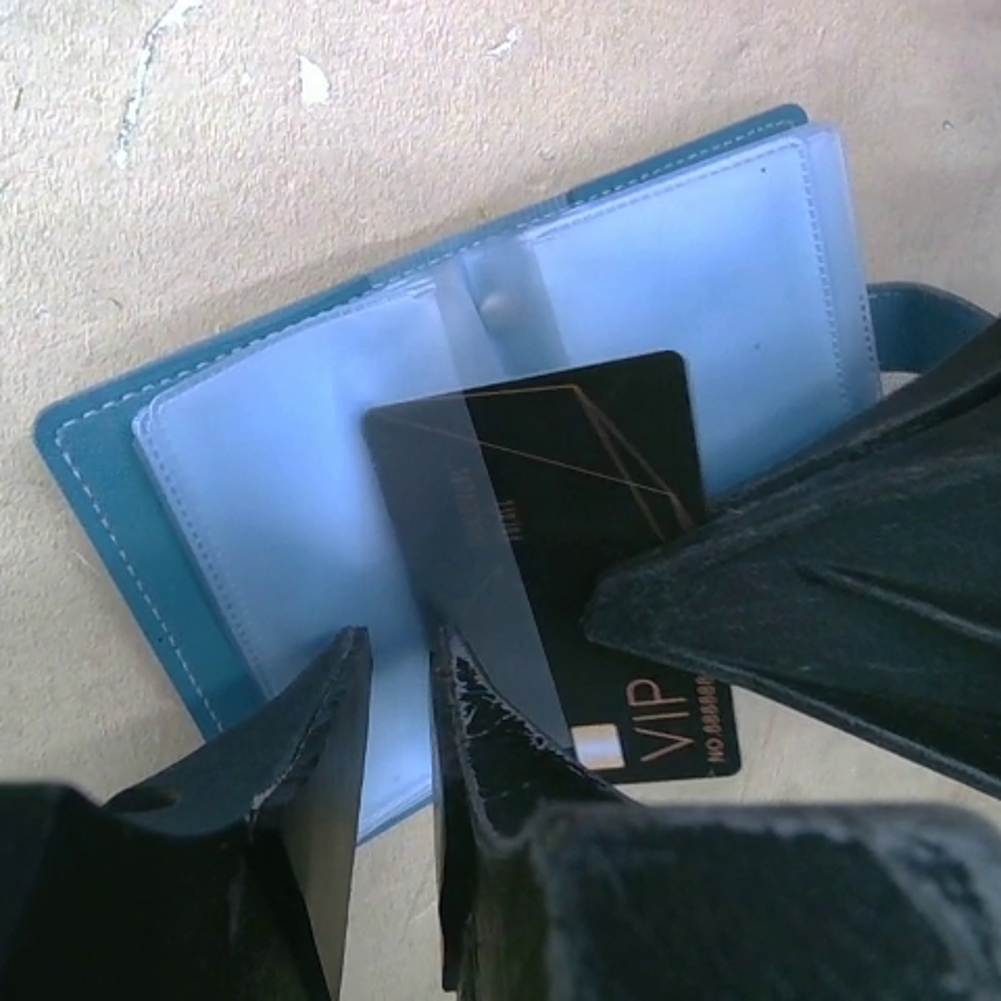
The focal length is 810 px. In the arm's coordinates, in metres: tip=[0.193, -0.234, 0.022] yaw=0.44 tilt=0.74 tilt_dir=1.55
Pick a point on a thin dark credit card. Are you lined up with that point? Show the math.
Thin dark credit card: pixel (587, 449)
Spot straight below the gripper: (392, 639)
Offset right in the image ≈ 0.026 m
Offset up in the image ≈ 0.037 m
Image right, in the arm's axes = (cos(yaw), sin(yaw)) = (cos(0.44), sin(0.44)) = (0.905, 0.426)
Image up, in the arm's axes = (-sin(yaw), cos(yaw)) = (-0.426, 0.905)
Move = offset right × image right + offset up × image up = 0.026 × (0.905, 0.426) + 0.037 × (-0.426, 0.905) = (0.008, 0.045) m
New position = tip + move = (0.193, -0.234) + (0.008, 0.045) = (0.201, -0.189) m
Length of the move = √(0.008² + 0.045²) = 0.046 m
Lined up (within 0.02 m)? 0.046 ≥ 0.02, so no
